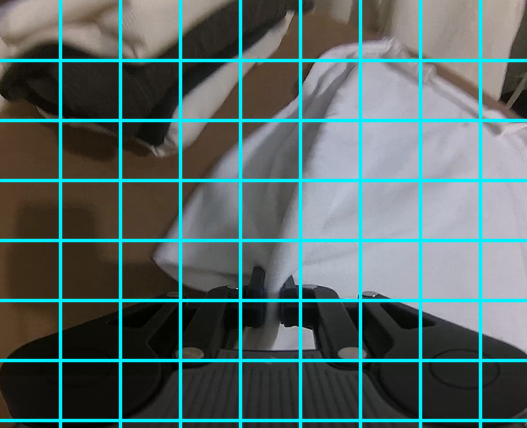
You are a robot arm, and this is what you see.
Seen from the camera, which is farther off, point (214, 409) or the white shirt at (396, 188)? the white shirt at (396, 188)
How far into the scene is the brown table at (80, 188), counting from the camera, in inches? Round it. approximately 9 inches
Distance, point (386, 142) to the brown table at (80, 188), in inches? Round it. approximately 14 inches
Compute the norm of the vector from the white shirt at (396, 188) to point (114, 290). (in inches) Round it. approximately 11 inches
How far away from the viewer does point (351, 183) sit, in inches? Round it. approximately 10 inches
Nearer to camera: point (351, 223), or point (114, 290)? point (114, 290)
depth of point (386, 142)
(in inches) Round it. approximately 12 inches
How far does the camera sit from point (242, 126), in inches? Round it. approximately 12 inches
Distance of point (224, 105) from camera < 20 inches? yes
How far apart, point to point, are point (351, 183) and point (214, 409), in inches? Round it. approximately 9 inches
